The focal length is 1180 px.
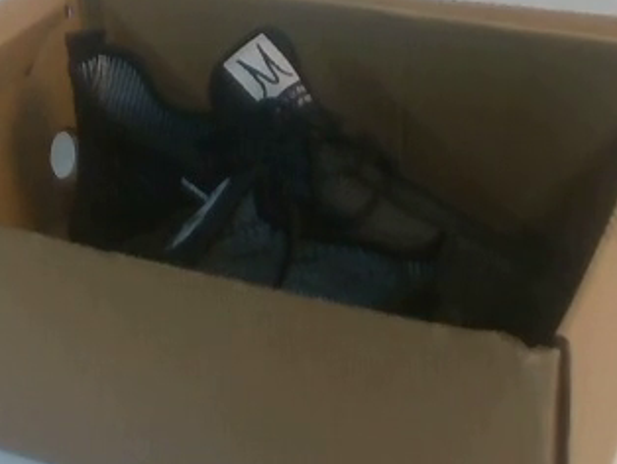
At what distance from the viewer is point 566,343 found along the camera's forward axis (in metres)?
0.347

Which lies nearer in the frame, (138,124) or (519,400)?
(519,400)

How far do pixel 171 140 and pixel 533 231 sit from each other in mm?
177

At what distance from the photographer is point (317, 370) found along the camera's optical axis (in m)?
0.391

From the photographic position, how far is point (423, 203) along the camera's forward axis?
0.519m

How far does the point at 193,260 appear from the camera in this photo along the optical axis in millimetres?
458

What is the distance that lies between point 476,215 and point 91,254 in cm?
23.1

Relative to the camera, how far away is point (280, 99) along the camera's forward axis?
52.8 cm

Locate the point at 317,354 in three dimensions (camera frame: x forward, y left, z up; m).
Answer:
(0.386, -0.003, -0.040)

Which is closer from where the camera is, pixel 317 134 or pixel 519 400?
pixel 519 400

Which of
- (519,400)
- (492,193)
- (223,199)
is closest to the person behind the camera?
(519,400)

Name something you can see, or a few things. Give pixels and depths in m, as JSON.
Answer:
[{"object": "shoe", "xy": [289, 209], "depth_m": 0.493}, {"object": "box", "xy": [171, 366], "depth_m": 0.424}]

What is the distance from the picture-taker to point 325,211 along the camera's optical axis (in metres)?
0.513

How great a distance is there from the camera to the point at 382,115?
57.0 cm

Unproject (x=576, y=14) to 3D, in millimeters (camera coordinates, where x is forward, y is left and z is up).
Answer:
(709, -161, 130)

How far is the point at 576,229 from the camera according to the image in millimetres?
552

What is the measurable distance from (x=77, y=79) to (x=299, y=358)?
0.729 ft

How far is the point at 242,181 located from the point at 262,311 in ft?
0.294
